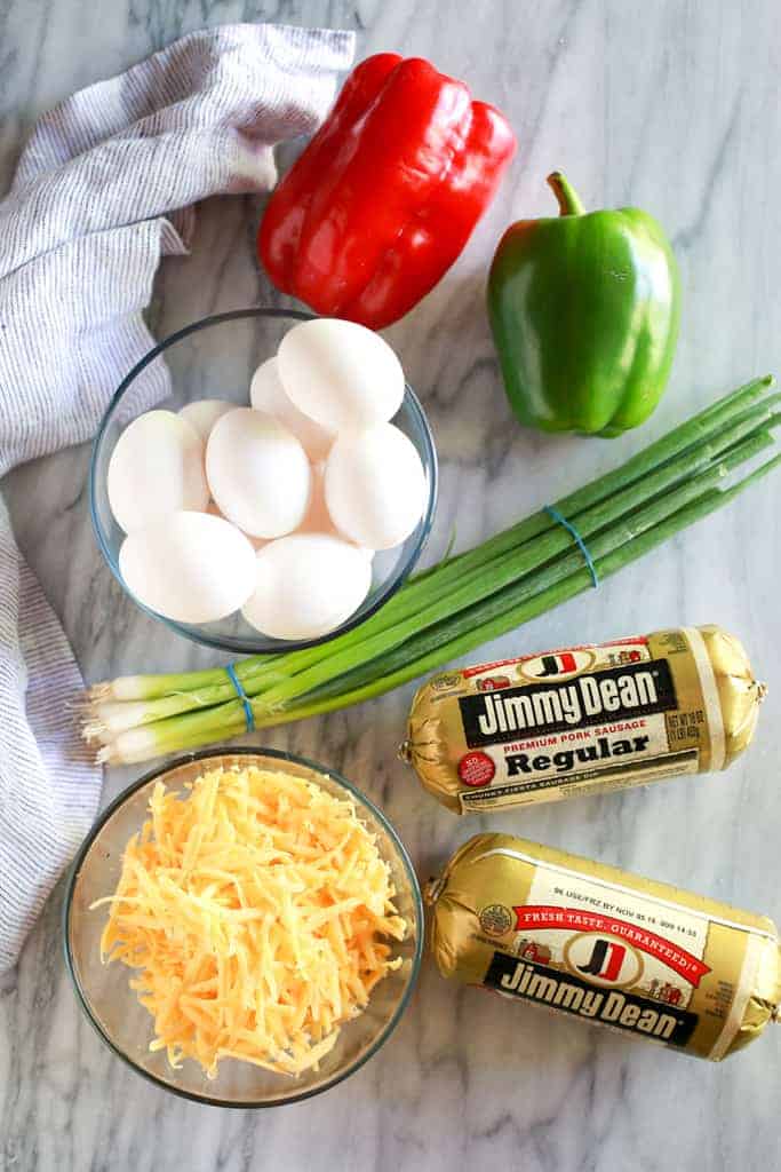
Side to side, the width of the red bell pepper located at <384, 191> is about 83 millimeters.
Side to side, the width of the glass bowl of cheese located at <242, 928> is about 153 millimeters.
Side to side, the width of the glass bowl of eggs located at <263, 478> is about 149 millimeters.
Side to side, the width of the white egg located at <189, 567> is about 45 millimeters.
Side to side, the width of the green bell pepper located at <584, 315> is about 84 millimeters.
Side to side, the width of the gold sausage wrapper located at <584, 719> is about 64 millimeters.
